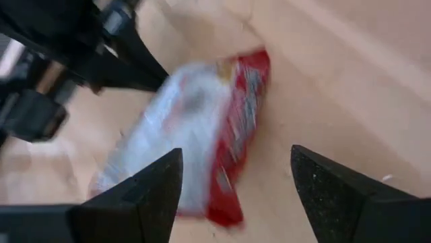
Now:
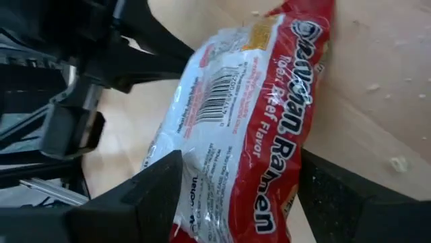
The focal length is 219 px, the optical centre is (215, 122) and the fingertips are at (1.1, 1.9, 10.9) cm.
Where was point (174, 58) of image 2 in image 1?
[147, 74]
